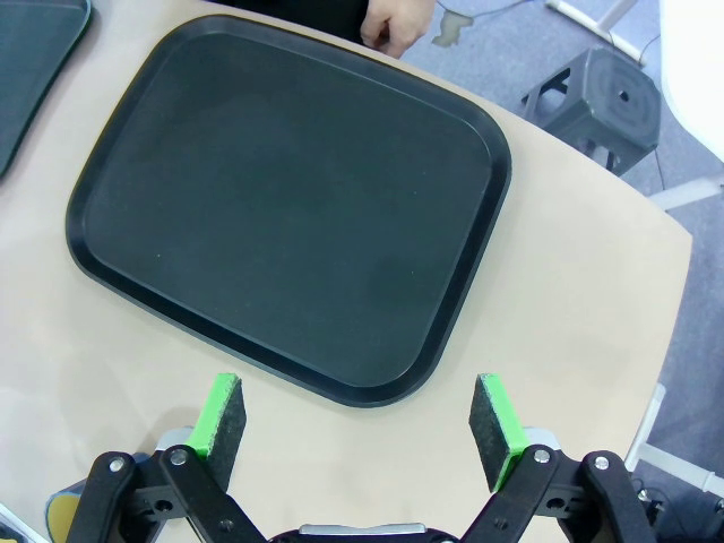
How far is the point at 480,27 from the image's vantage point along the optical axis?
129.6 cm

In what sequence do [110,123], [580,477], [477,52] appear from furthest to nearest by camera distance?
[477,52], [110,123], [580,477]

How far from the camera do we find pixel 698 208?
1.302m

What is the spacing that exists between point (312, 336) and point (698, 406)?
5.937 ft

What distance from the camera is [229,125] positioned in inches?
12.47

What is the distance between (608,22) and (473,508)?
1.847m

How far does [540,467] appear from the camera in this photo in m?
0.088

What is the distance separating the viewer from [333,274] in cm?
31.5

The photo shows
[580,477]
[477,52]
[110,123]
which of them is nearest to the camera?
[580,477]

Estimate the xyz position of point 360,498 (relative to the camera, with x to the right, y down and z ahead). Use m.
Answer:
(-0.002, 0.180, 0.310)

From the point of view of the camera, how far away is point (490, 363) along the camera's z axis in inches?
12.65

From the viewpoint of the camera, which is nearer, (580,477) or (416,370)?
(580,477)

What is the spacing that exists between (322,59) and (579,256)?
28.8 cm

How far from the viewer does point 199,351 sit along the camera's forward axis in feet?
1.016

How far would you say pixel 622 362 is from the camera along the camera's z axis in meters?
0.329

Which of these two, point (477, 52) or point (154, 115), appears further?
point (477, 52)

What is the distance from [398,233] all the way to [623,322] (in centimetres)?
23.2

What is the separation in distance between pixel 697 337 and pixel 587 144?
98.5 cm

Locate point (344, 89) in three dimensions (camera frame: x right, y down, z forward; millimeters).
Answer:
(-16, -165, 323)

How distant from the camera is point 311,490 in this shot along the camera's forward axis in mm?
308

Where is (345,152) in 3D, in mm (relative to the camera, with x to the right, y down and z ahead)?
(-14, -106, 321)

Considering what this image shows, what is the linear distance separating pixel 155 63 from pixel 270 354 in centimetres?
29.0

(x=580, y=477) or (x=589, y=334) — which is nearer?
(x=580, y=477)
